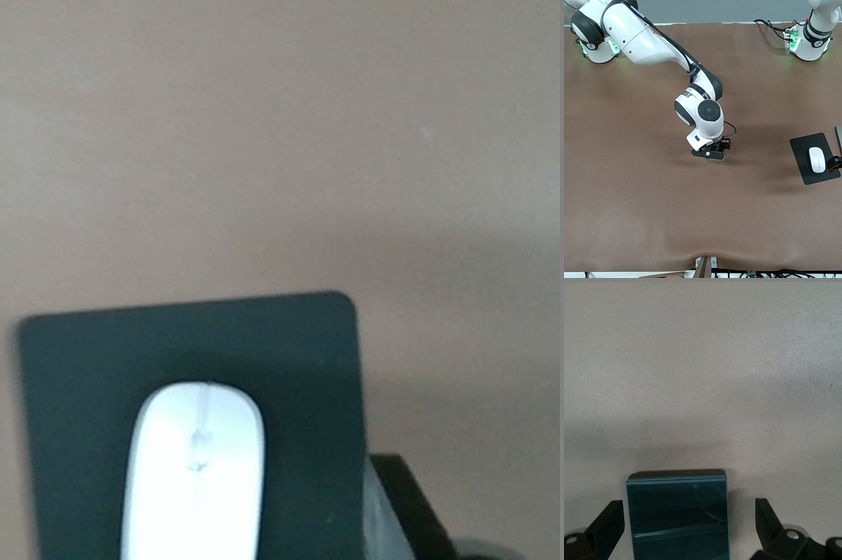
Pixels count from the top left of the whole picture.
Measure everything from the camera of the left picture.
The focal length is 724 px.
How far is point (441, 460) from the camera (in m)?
0.33
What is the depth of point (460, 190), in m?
0.33
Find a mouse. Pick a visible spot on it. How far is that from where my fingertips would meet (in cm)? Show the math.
Where the fingertips would meet: at (152, 493), depth ≈ 16.4 cm
Mouse: at (192, 504), depth ≈ 31.2 cm
Forward = object depth - fingertip depth = 31.2 - 16.4 = 14.8 cm
Right of the fingertips ≈ 0.8 cm
Down from the fingertips ≈ 6.1 cm
Total distance = sqrt(forward^2 + right^2 + down^2) = sqrt(14.8^2 + 0.8^2 + 6.1^2) = 16.0 cm
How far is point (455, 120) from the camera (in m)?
0.32
